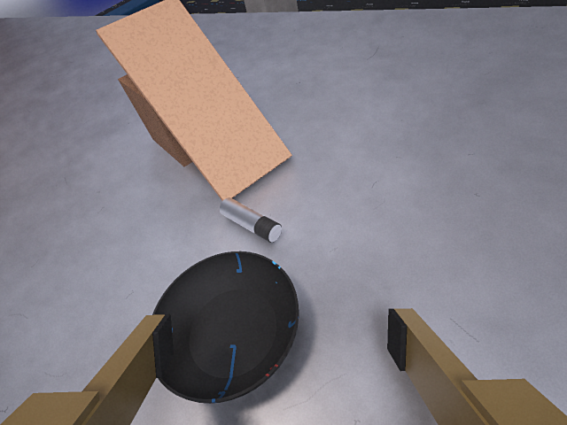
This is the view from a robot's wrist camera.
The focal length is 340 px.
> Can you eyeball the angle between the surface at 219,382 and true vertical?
54°
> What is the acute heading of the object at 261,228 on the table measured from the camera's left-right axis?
40°
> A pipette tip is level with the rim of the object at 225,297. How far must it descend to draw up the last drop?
2 centimeters
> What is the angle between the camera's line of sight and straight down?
43°
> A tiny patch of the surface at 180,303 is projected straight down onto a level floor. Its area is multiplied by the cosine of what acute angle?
49°
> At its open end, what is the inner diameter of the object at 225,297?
8 centimeters
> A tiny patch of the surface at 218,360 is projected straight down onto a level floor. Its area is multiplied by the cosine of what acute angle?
0°
